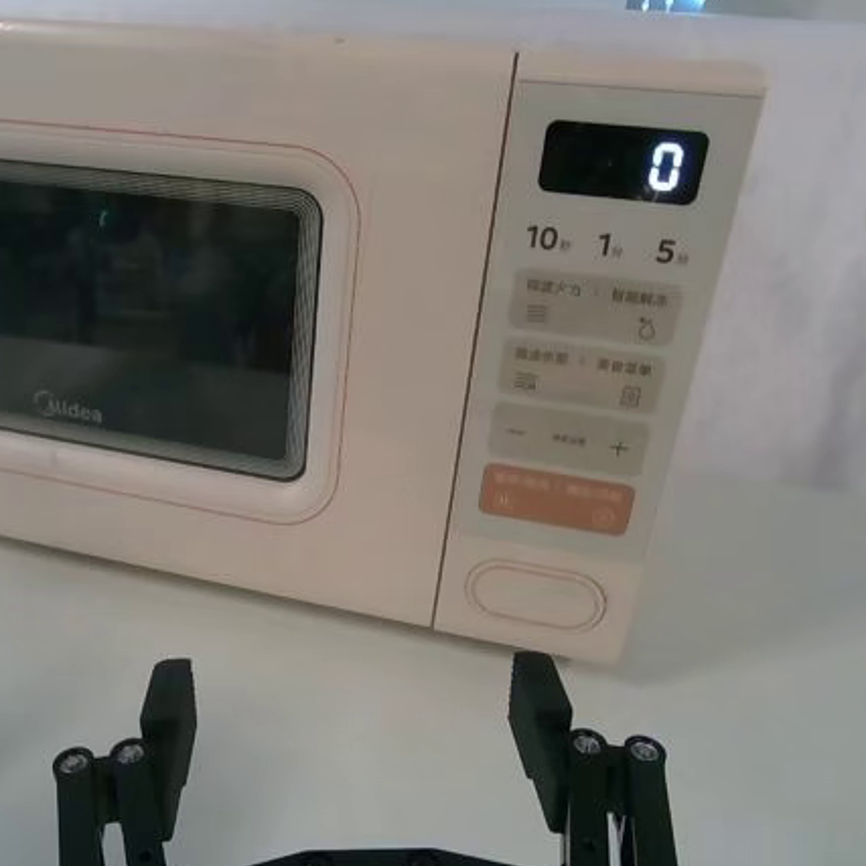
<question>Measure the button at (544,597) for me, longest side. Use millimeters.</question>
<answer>56 mm</answer>
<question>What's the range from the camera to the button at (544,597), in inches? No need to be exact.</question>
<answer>13 in</answer>
